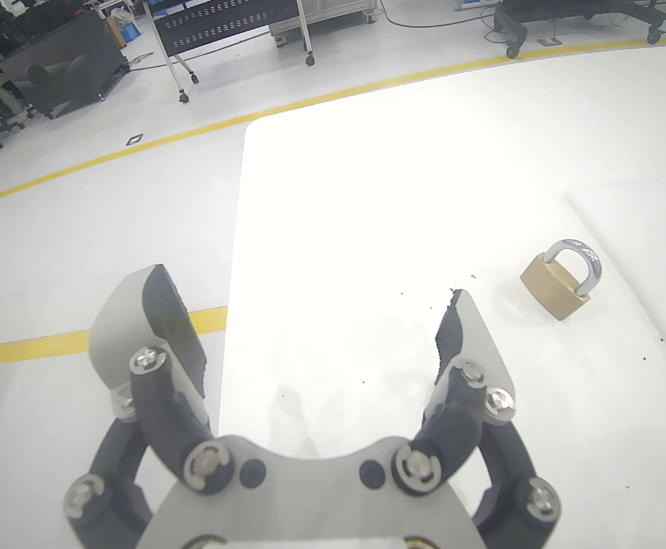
<question>how much further back is point (103,296) compared to the brass padlock @ (555,288)</question>
<answer>by 97.5 cm</answer>
<question>Point (535,359): more than 35 cm from the lens or not? Write 1 for yes and 0 for no.</question>
<answer>0</answer>
<question>If I'm looking through this camera, how far away is point (73,308)?</question>
<answer>It's 119.7 cm away.</answer>
<question>What distance is point (596,177) from the camera at?</question>
<answer>I'd say 29.2 cm.</answer>
<question>How far from the brass padlock @ (555,288) is point (65,430)?</question>
<answer>Somewhere around 137.0 cm.</answer>
<question>distance from point (535,359) to point (73,308)?</question>
<answer>Estimated: 165.6 cm.</answer>
<question>how far apart point (45,106) and point (56,542)</question>
<answer>Around 423.8 cm, point to point.</answer>
